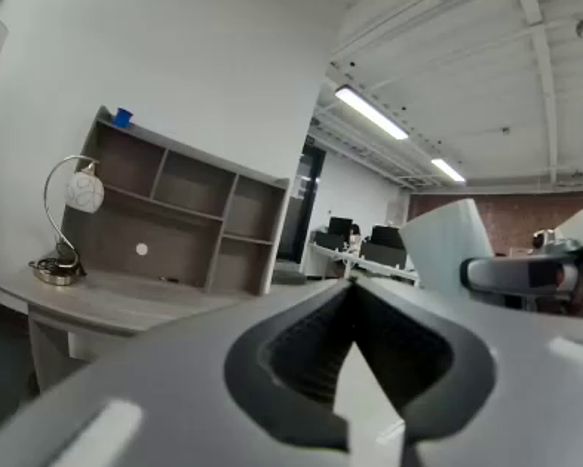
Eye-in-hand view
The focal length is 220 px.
Give me the range from the camera to the spot at pixel 379,31. (in meters) -> approx. 1.33 m
checking depth order, the spot at pixel 193,5 or the spot at pixel 555,174 nearer the camera? -> the spot at pixel 193,5
what depth is the spot at pixel 487,98 at
(in meters) -> approx. 1.58 m
So how far is the spot at pixel 555,174 from the spot at pixel 401,183? (in meters) -> approx. 3.44 m
What depth would a depth sensor at the camera report for the spot at pixel 502,120? (in meters) -> approx. 1.81 m
Can you tell if the spot at pixel 401,183 is more than 7 m away from the camera? -> no
